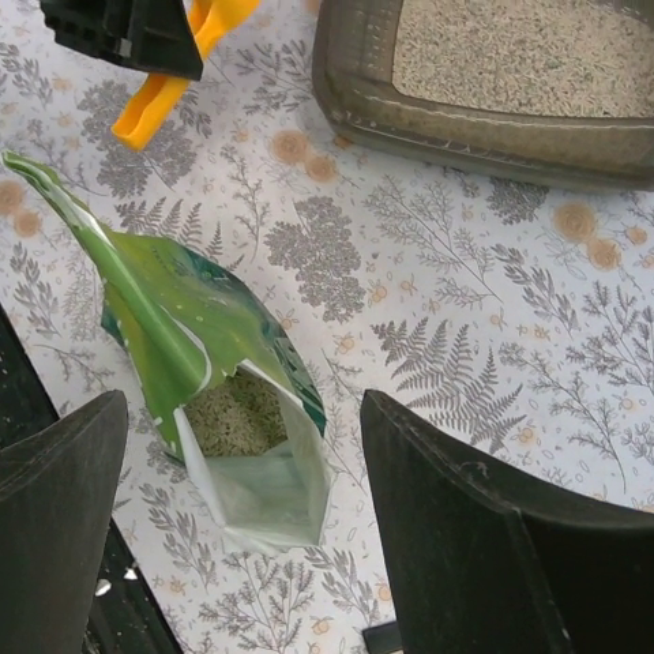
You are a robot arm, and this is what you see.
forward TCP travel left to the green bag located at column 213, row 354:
66 mm
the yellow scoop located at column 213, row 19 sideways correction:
Left: 26 mm
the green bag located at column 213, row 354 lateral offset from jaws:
Left: 15 mm
